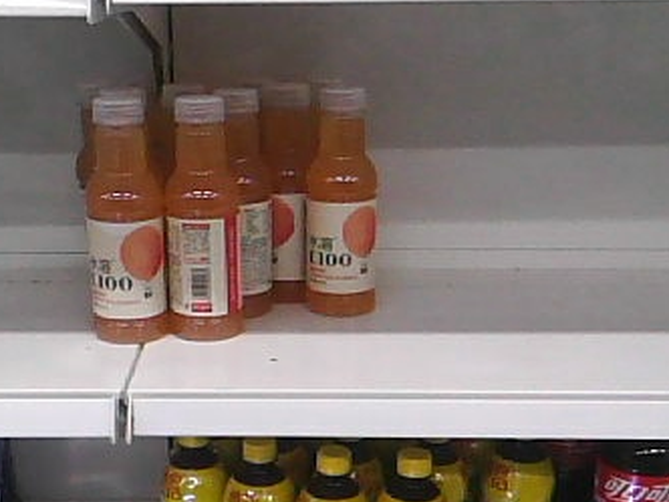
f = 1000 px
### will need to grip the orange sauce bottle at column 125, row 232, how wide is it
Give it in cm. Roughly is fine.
Somewhere near 6 cm.

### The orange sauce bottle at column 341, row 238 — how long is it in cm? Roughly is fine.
It comes to about 20 cm.

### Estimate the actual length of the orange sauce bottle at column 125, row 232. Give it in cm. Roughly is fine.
20 cm, roughly.

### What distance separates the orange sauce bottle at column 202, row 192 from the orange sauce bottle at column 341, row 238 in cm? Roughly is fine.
About 14 cm, straight-line.

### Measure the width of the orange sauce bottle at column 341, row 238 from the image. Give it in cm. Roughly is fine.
roughly 6 cm

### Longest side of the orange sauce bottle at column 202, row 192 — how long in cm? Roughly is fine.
It measures roughly 20 cm.

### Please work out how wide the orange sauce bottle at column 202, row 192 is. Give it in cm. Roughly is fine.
Approximately 6 cm.

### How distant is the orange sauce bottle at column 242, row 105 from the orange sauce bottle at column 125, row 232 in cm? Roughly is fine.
Somewhere around 15 cm.

